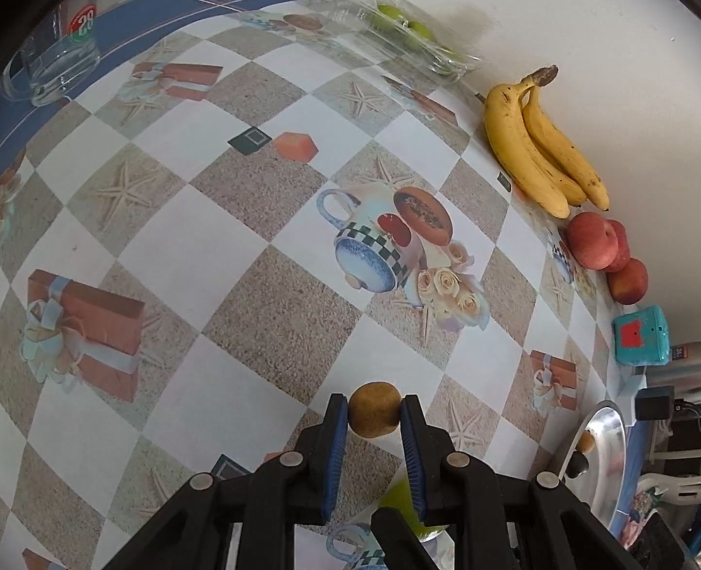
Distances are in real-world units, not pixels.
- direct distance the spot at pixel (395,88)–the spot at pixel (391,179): 13.0 centimetres.
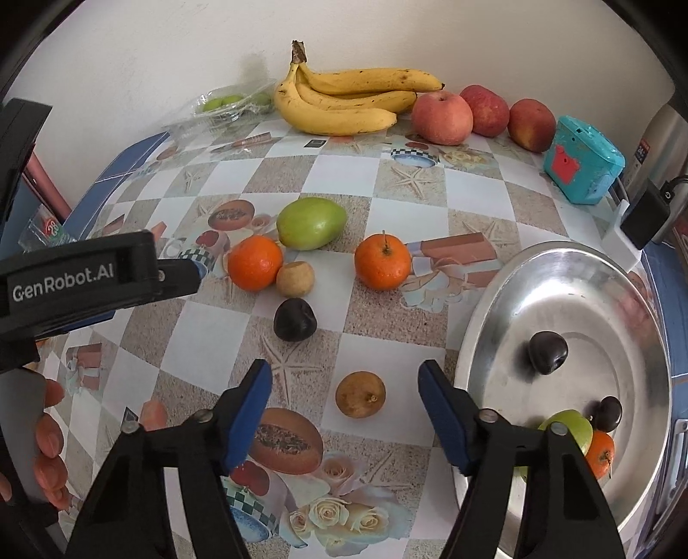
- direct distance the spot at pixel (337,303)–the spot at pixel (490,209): 16.2 centimetres.
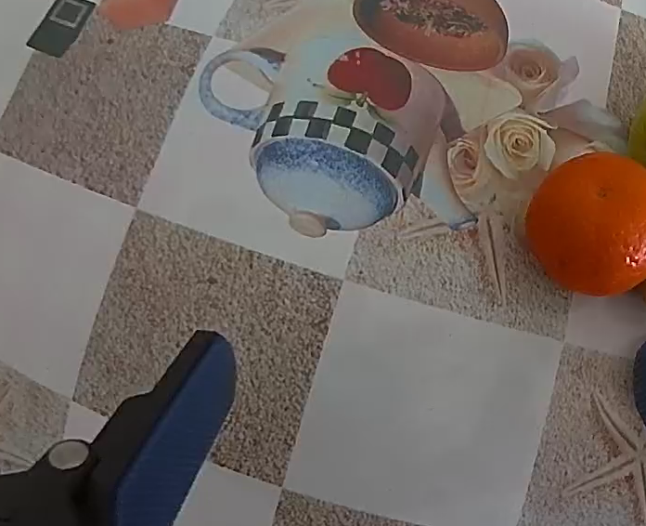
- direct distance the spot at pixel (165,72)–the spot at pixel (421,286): 10.6 centimetres.
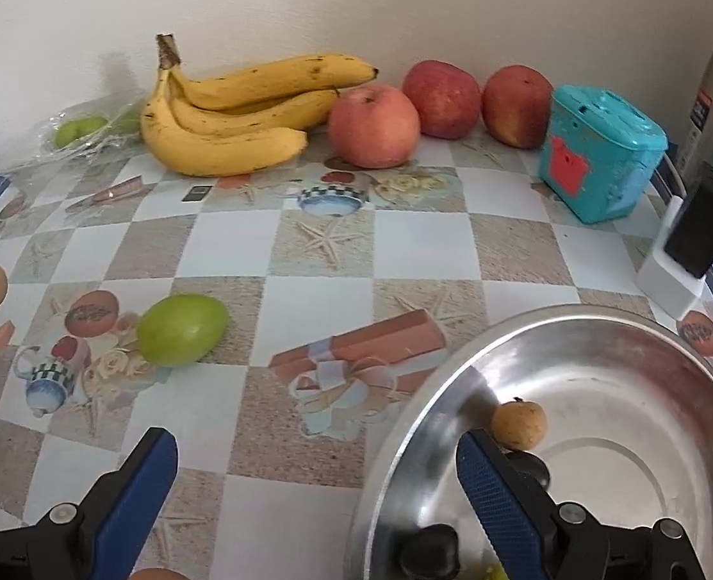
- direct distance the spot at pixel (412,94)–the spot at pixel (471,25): 12.3 centimetres.
